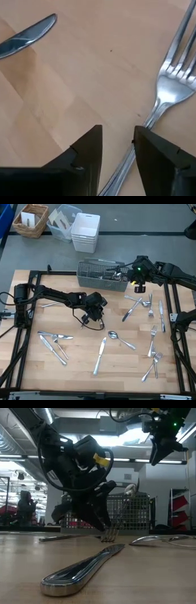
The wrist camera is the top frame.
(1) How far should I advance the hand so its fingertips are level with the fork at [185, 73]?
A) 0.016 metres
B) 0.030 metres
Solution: A) 0.016 metres
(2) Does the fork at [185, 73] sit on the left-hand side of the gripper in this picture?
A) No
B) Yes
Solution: A) No
